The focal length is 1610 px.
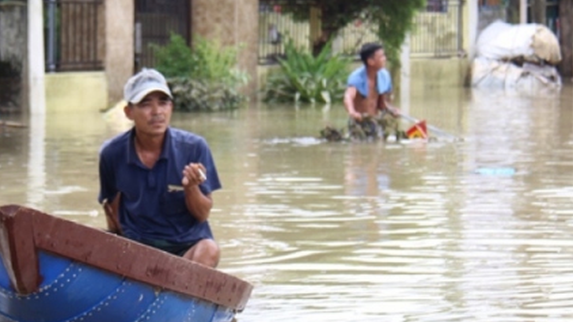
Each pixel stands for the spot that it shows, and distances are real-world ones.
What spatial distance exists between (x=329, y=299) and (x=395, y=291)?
390 mm

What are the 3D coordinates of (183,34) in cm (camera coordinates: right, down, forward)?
(-173, -213, 2716)

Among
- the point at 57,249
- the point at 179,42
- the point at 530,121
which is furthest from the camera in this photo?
the point at 179,42

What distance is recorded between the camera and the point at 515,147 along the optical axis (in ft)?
55.9

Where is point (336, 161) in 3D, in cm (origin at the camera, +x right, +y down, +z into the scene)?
(47, 0, 1550)

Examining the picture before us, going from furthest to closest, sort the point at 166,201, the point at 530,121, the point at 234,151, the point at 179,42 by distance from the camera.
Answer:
the point at 179,42 > the point at 530,121 > the point at 234,151 > the point at 166,201

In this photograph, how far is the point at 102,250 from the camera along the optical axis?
572 centimetres

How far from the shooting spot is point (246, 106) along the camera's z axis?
2525 centimetres

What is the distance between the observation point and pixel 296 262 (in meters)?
9.25

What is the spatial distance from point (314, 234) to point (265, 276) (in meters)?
1.66

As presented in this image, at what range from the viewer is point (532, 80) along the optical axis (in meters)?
31.8

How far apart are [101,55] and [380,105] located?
7.78 m

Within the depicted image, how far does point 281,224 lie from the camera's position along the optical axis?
10901mm

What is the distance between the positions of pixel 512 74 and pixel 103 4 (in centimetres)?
1065

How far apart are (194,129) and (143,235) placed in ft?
42.3

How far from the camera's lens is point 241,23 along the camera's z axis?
26.6m

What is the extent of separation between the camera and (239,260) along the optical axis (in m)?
9.40

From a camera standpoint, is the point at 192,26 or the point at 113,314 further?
the point at 192,26

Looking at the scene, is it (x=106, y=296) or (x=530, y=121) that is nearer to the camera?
(x=106, y=296)

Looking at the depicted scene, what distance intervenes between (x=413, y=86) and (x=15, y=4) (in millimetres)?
10432

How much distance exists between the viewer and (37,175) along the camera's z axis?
14.1 meters

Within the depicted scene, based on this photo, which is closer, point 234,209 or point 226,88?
point 234,209

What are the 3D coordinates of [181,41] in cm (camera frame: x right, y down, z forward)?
(-165, -187, 2521)
